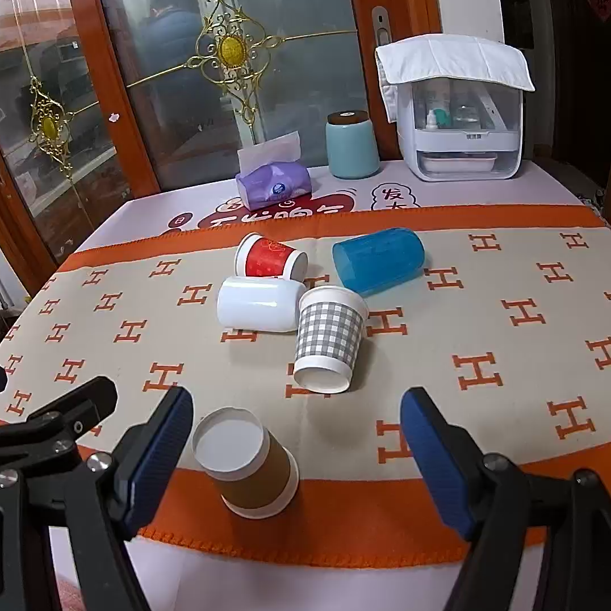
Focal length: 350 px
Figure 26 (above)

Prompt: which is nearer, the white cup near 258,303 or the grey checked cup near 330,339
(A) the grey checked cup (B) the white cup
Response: A

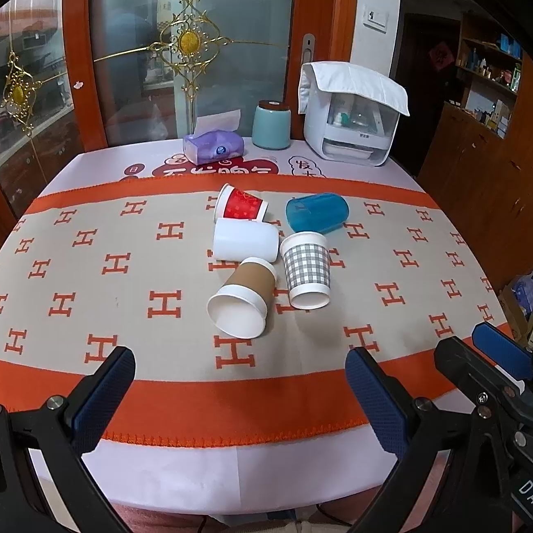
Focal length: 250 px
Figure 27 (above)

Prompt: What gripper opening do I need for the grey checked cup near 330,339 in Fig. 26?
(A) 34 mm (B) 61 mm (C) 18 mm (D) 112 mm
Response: B

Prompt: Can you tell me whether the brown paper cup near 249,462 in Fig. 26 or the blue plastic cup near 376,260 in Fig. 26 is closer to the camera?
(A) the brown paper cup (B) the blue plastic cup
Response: A

